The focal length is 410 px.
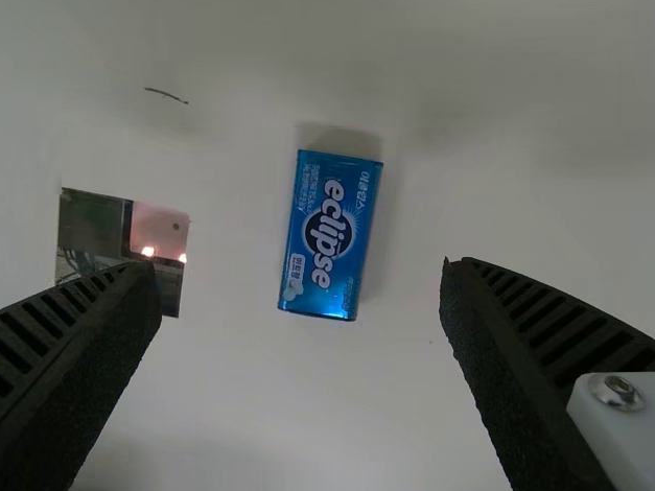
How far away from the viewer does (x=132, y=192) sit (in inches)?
8.65

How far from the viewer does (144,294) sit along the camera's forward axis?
0.350 feet

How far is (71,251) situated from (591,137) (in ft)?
0.92

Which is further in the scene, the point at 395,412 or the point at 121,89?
the point at 395,412

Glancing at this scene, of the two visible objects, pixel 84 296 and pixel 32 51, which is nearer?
pixel 84 296

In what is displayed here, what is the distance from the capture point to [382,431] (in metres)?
0.24

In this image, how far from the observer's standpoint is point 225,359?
23.7 centimetres

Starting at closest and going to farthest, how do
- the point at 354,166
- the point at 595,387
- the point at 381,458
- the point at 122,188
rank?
1. the point at 595,387
2. the point at 354,166
3. the point at 122,188
4. the point at 381,458

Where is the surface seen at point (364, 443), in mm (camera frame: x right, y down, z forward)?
(22, 117, 241)

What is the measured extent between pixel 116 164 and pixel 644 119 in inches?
10.44

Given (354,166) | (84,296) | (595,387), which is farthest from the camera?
(354,166)

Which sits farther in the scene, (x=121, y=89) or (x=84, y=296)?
(x=121, y=89)

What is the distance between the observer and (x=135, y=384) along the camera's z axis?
0.24 m

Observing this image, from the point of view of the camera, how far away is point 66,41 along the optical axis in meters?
0.20

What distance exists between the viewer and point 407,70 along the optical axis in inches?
7.73

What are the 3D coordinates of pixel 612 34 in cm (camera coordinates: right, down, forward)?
(13.2, -9.7, 18.7)

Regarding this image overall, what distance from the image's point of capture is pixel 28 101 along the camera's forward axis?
21.3 cm

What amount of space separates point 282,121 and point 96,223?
117mm

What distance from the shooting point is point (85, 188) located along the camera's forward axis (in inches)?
8.70

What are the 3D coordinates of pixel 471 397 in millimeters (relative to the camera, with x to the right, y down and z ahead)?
(81, 86, 230)

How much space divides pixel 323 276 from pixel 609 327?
13.2 cm

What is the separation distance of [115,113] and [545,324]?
218 millimetres

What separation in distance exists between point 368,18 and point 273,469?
0.26 meters
